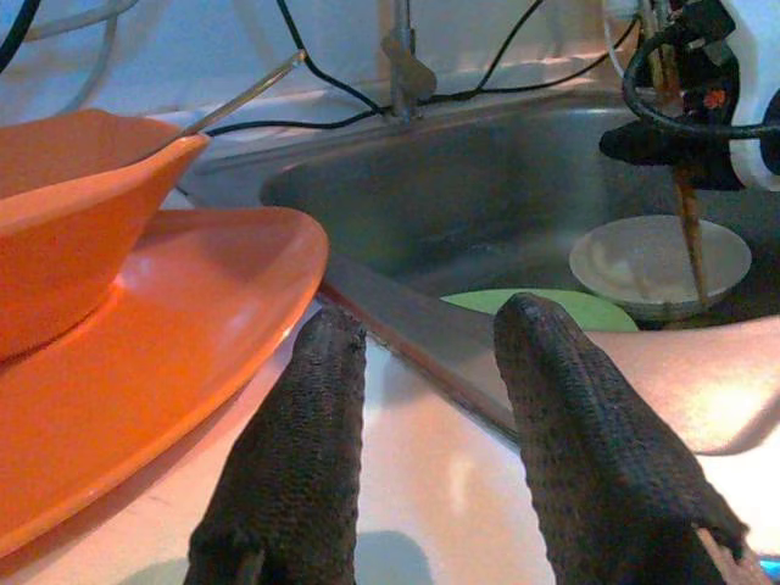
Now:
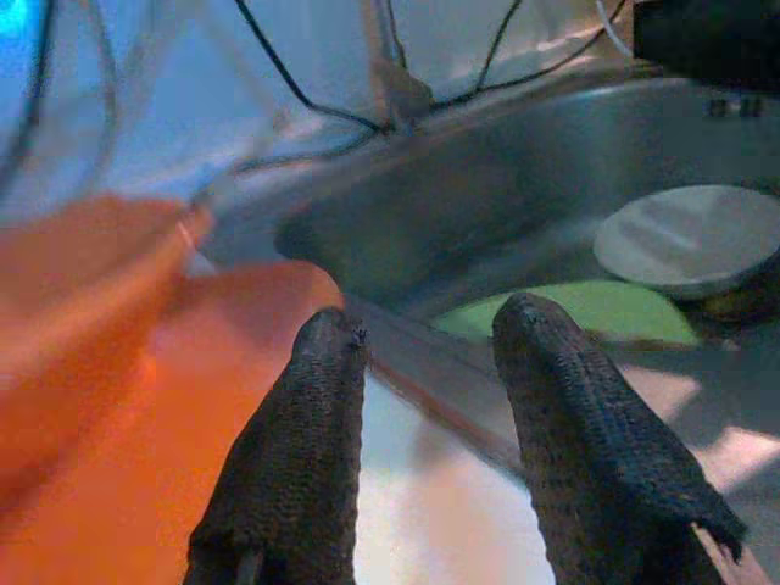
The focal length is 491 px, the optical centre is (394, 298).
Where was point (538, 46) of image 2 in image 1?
[543, 60]
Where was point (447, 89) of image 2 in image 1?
[451, 83]
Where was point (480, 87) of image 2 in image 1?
[483, 88]
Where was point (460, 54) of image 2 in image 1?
[468, 52]
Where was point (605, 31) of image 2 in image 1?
[608, 57]
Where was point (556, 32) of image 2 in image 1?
[562, 49]
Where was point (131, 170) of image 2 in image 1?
[121, 102]
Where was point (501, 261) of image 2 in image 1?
[478, 260]
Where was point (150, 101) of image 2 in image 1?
[152, 35]
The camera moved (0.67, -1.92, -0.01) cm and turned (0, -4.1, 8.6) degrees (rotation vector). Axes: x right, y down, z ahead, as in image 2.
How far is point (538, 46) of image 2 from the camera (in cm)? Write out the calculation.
In image 1: (543, 60)
Lens distortion: small
Corrected for the turn = (543, 60) rotated by (0, 4.1, -8.6) degrees = (544, 32)
Disparity in y = 32 − 46 = -14 px
Pixels from centre = 32 − 298 = -266 px
Depth = (focal length × move down − pixels from centre × move ahead) / disparity = (491 × (-1.92) − (-266) × (-0.01)) / (-14) = (-942.72 − 2.66) / (-14) = -945.38 / (-14) = 67.5 cm
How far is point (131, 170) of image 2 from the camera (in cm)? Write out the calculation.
In image 1: (121, 102)
Lens distortion: small
Corrected for the turn = (121, 102) rotated by (0, 4.1, -8.6) degrees = (140, 148)
Disparity in y = 148 − 170 = -22 px
Pixels from centre = 148 − 298 = -150 px
Depth = (focal length × move down − pixels from centre × move ahead) / disparity = (491 × (-1.92) − (-150) × (-0.01)) / (-22) = (-942.72 − 1.5) / (-22) = -944.22 / (-22) = 42.9 cm
